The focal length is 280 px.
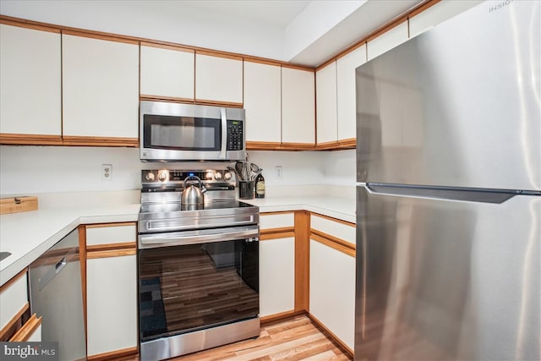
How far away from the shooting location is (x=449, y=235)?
0.82 metres

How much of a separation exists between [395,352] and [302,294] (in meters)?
1.15

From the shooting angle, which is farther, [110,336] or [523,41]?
[110,336]

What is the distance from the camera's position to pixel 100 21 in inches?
79.6

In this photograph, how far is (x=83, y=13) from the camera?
78.1 inches

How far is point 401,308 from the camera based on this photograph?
3.22 ft

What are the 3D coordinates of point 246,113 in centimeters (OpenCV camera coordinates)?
(-19, -54, 226)

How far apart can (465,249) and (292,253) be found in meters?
1.39

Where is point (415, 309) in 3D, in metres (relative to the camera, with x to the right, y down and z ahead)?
(0.48, 0.43, 0.93)

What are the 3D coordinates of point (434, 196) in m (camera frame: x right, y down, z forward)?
(0.51, 0.05, 0.88)

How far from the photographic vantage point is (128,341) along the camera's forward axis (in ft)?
5.45

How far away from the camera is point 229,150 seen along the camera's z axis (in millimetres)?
2162

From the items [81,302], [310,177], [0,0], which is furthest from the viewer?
[310,177]

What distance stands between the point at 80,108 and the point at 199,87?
0.79 metres

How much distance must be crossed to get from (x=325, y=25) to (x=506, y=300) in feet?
5.96

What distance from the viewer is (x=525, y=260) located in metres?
0.67

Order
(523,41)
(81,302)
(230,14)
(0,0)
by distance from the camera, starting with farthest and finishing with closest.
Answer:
(230,14)
(0,0)
(81,302)
(523,41)

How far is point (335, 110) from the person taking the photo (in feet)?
7.36

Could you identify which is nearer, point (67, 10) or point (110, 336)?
point (110, 336)

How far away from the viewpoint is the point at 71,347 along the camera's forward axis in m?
1.30

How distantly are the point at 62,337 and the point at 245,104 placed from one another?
180 centimetres

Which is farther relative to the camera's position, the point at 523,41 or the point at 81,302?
the point at 81,302

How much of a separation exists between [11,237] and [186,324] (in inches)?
41.8
